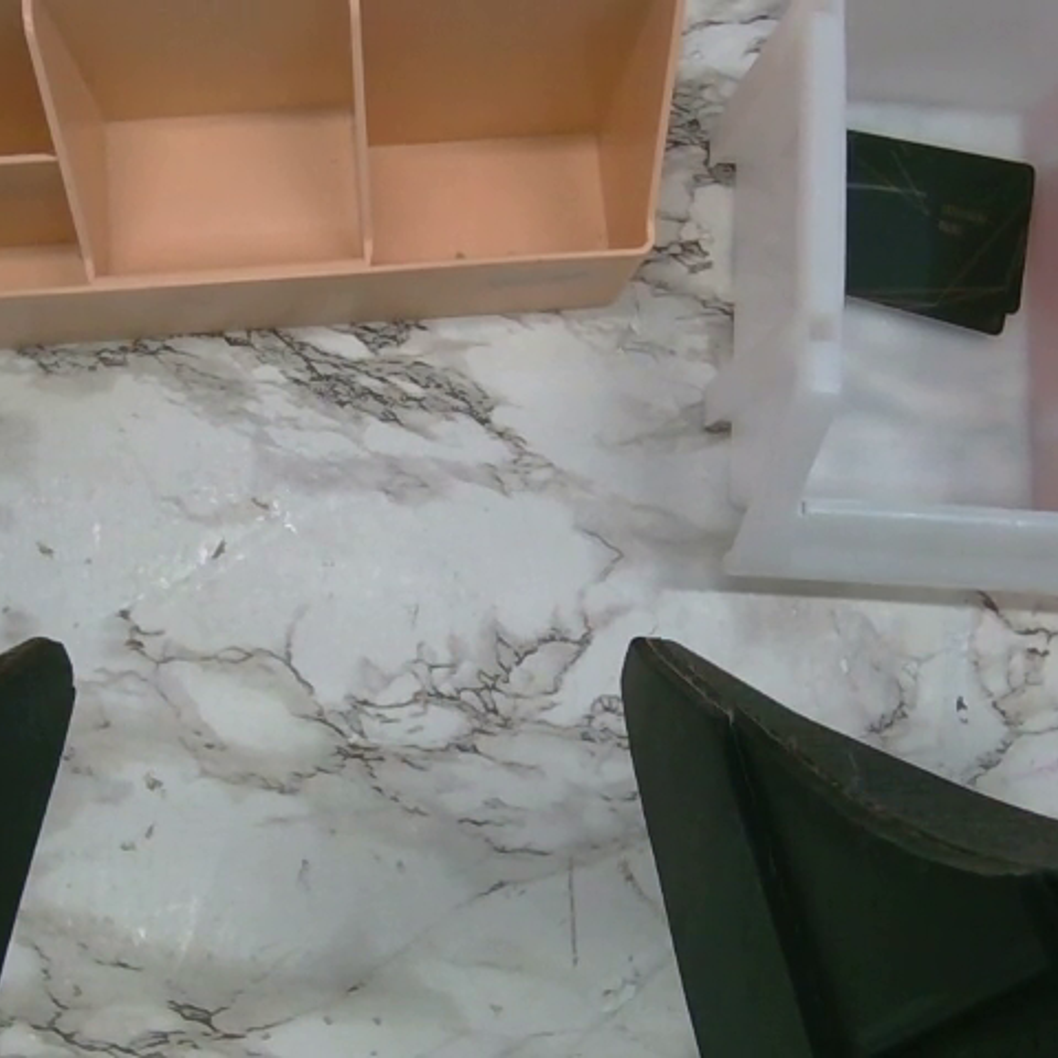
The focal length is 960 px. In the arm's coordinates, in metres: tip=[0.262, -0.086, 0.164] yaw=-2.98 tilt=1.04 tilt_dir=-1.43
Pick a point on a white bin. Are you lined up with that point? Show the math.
White bin: at (1015, 461)
Spot straight below the gripper: (358, 680)
Offset right in the picture ~ 0.215 m
Offset up in the picture ~ 0.068 m
Picture right, in the arm's axes = (cos(yaw), sin(yaw)) = (cos(-2.98), sin(-2.98)) = (-0.987, -0.161)
Picture up, in the arm's axes = (-sin(yaw), cos(yaw)) = (0.161, -0.987)
Move = offset right * picture right + offset up * picture up = 0.215 * (-0.987, -0.161) + 0.068 * (0.161, -0.987) = (-0.201, -0.102) m
Target = tip + move = (0.262, -0.086) + (-0.201, -0.102) = (0.061, -0.188) m
Distance to move = sqrt((-0.201)**2 + (-0.102)**2) = 0.225 m
Lined up (within 0.02 m)? 0.225 >= 0.02, so no
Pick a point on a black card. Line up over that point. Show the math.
Black card: at (942, 199)
Spot straight below the gripper: (358, 680)
Offset right in the picture ~ 0.195 m
Offset up in the picture ~ 0.157 m
Picture right, in the arm's axes = (cos(yaw), sin(yaw)) = (cos(-2.98), sin(-2.98)) = (-0.987, -0.161)
Picture up, in the arm's axes = (-sin(yaw), cos(yaw)) = (0.161, -0.987)
Move = offset right * picture right + offset up * picture up = 0.195 * (-0.987, -0.161) + 0.157 * (0.161, -0.987) = (-0.167, -0.186) m
Target = tip + move = (0.262, -0.086) + (-0.167, -0.186) = (0.095, -0.272) m
Distance to move = sqrt((-0.167)**2 + (-0.186)**2) = 0.250 m
Lined up already (within 0.02 m)? 0.250 >= 0.02, so no
